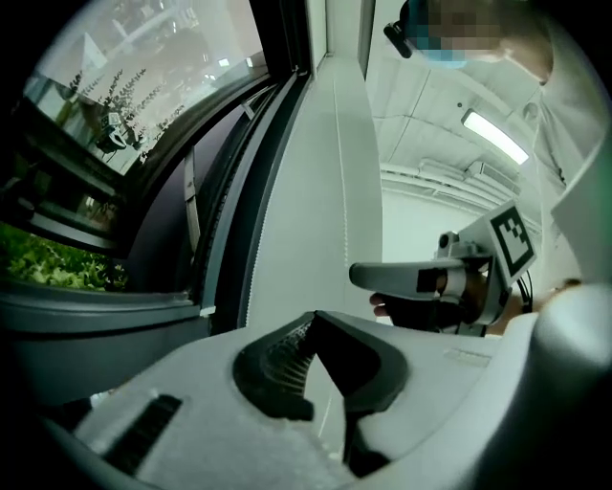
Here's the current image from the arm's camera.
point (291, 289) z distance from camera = 24 cm
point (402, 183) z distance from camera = 167 cm
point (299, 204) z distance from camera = 27 cm
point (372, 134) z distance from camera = 30 cm
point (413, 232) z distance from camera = 170 cm
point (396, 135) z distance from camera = 128 cm
